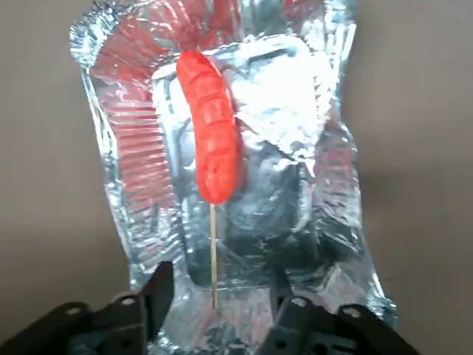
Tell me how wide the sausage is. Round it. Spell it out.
Three centimetres
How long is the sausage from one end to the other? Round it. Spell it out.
Ten centimetres
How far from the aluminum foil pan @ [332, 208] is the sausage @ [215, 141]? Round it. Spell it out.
Nine centimetres
